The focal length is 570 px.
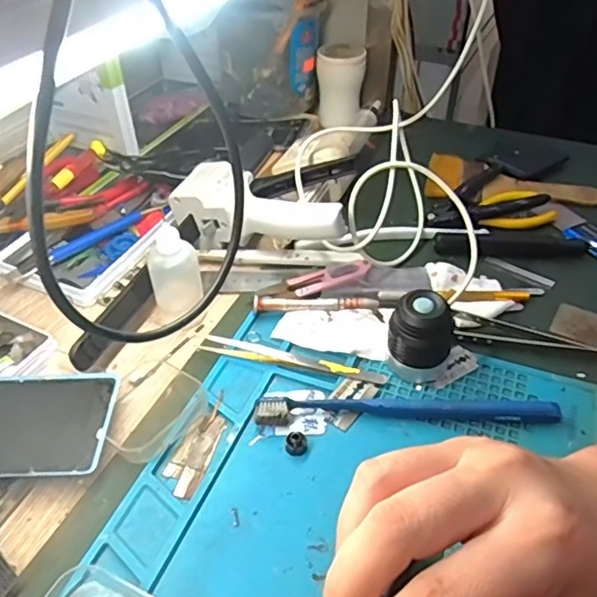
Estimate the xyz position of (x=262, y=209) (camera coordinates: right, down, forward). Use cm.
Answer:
(-2.8, -7.0, 44.8)

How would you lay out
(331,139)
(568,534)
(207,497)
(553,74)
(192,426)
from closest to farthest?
1. (568,534)
2. (207,497)
3. (192,426)
4. (331,139)
5. (553,74)

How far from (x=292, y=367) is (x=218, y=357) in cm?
5.4

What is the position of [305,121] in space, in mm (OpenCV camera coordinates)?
(8, -188, 609)

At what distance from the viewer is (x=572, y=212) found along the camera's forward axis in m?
0.518

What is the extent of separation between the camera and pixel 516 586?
179 mm

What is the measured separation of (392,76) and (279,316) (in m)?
0.355

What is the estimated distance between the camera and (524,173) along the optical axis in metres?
0.559

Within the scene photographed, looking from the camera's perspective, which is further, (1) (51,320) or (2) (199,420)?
(1) (51,320)

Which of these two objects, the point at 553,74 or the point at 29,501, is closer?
the point at 29,501

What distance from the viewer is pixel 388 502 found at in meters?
0.193

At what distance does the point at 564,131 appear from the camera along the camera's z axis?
1.534m

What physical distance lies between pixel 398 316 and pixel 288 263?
0.461ft

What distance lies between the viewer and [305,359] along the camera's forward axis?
386 millimetres

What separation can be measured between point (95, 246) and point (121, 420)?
0.620 ft

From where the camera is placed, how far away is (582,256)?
474 mm

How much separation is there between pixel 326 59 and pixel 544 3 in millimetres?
870

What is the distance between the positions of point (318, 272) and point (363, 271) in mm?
36

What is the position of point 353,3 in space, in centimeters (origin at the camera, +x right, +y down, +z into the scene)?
(6.2, -33.2, 64.4)

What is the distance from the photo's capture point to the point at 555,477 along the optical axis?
204 mm

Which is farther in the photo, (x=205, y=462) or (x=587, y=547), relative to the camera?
(x=205, y=462)

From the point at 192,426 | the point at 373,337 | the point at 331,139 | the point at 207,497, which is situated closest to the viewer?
the point at 207,497

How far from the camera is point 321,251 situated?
0.474 metres
